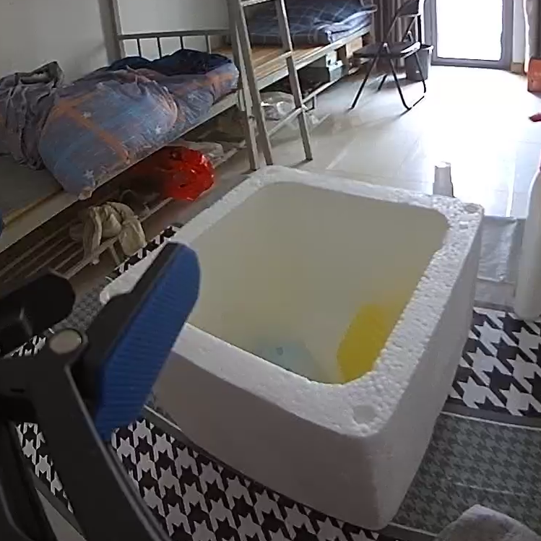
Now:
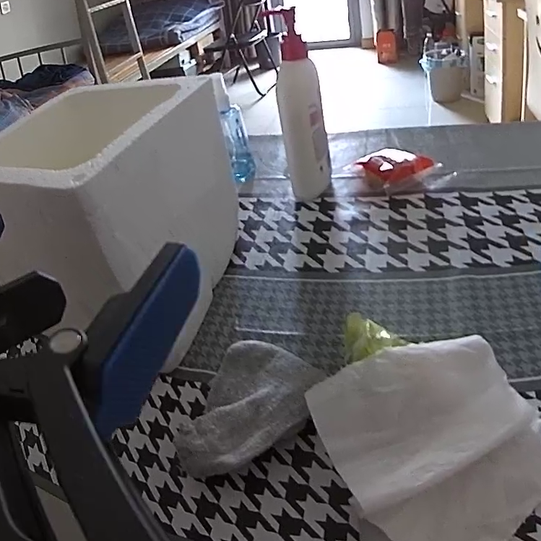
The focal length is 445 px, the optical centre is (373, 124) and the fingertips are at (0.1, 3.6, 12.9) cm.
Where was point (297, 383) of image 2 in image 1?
out of view
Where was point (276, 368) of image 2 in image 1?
out of view
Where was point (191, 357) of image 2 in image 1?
[404, 513]
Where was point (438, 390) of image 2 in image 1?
out of view
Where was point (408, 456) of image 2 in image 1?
out of view
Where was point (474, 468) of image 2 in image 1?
out of view
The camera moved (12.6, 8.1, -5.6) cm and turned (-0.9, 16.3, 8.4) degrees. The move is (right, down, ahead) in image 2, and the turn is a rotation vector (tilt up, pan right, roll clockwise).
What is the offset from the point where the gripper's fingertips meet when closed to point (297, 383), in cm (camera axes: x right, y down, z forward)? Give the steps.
Match in image 1: out of view, so can't triangulate
Depth ≈ 23.0 cm
Right of the camera ≈ -4.6 cm
Down from the camera ≈ 15.4 cm
Offset = (right, down, depth) - fingertips = (-4.6, 15.4, 23.0) - (0.1, 3.6, 12.9) = (-4.7, 11.8, 10.1) cm
Between the fingers? no
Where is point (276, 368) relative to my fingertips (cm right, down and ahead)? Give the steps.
Match in image 1: out of view, so can't triangulate
Depth ≈ 24.0 cm
Right of the camera ≈ -6.0 cm
Down from the camera ≈ 15.0 cm
Offset = (right, down, depth) - fingertips = (-6.0, 15.0, 24.0) - (0.1, 3.6, 12.9) = (-6.1, 11.4, 11.1) cm
Between the fingers? no
